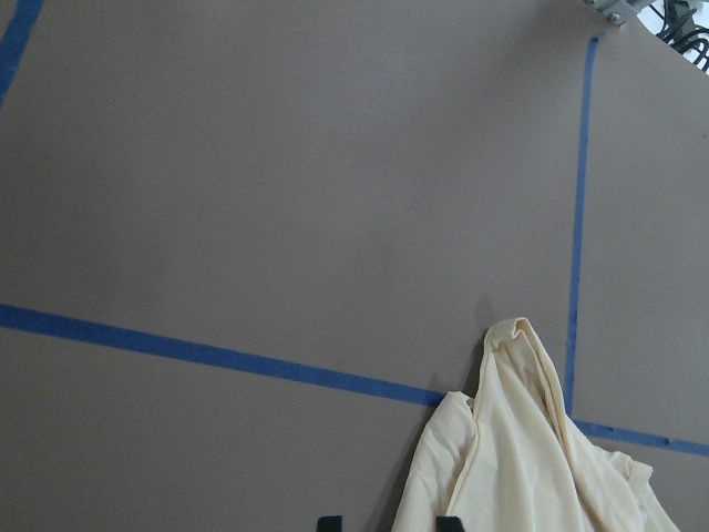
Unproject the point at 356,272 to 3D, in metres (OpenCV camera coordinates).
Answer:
(0.001, 0.002, 0.315)

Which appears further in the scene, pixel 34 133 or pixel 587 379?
pixel 587 379

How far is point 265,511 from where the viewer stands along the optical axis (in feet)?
0.884

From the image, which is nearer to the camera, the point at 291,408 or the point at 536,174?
the point at 291,408

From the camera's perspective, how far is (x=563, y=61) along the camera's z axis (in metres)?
0.448

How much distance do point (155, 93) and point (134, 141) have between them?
3.0 cm

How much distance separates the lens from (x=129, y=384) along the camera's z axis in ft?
0.817

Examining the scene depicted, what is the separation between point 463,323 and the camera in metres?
0.347

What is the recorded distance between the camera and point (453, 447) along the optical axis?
1.071 feet

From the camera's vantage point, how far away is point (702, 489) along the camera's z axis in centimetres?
44.9

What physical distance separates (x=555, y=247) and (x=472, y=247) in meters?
0.085

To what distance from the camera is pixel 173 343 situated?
26.1 centimetres

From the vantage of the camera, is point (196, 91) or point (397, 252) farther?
point (397, 252)

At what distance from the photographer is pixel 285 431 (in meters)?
0.279

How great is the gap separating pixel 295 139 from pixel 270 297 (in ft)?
0.322

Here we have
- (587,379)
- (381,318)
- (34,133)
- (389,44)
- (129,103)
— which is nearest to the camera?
(34,133)

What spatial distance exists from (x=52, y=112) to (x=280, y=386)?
179mm

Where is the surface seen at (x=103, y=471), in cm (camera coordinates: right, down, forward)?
(-11.6, 9.4, 23.8)

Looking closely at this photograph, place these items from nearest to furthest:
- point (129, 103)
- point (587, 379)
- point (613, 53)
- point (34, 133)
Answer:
1. point (34, 133)
2. point (129, 103)
3. point (587, 379)
4. point (613, 53)

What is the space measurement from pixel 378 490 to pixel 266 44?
0.274 metres

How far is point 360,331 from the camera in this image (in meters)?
0.308

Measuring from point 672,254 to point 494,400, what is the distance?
0.268 meters

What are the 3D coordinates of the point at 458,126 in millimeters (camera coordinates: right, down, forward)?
(75, -104, 377)
